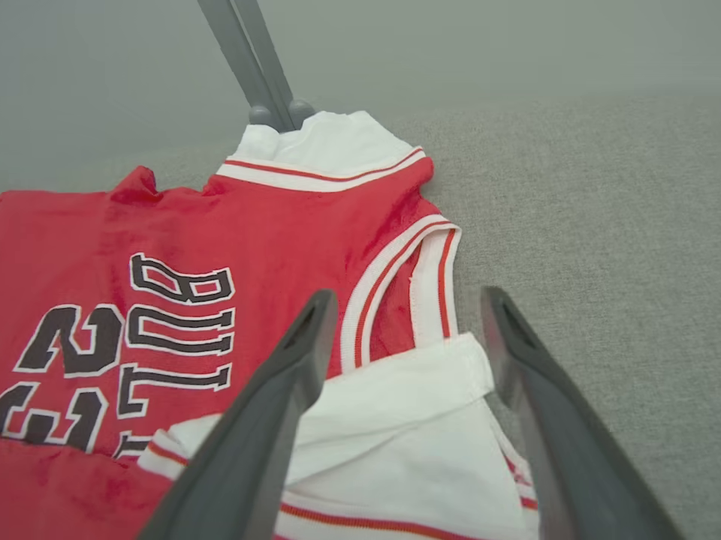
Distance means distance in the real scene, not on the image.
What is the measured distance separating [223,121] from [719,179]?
2.160 feet

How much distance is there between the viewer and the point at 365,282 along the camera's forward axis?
0.206m

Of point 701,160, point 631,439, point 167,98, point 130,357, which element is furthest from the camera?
point 167,98

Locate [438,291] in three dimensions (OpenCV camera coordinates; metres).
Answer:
(0.042, 0.012, 0.198)

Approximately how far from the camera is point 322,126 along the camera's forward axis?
31.9cm

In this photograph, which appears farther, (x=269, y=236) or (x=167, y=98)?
(x=167, y=98)

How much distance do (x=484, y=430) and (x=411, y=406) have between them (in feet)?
0.107

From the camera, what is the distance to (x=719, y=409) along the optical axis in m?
0.150

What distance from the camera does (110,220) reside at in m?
0.260

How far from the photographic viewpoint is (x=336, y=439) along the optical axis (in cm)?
16.2

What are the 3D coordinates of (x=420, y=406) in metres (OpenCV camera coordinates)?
(0.027, 0.061, 0.164)

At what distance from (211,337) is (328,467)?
0.099 m

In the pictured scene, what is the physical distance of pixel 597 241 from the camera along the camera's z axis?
0.206 metres

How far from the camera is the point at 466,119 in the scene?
0.299 m

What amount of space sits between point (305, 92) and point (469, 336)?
0.536m

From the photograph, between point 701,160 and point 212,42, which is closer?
point 701,160

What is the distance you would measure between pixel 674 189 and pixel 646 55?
1.420 ft

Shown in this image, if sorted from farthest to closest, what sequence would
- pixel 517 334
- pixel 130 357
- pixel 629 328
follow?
pixel 130 357 → pixel 629 328 → pixel 517 334

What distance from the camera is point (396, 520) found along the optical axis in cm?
15.0

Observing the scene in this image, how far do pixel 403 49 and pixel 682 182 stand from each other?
424 millimetres

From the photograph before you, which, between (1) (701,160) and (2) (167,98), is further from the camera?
(2) (167,98)

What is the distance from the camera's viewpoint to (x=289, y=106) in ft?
2.010

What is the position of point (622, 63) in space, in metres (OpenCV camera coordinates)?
(0.386, -0.307, 0.503)
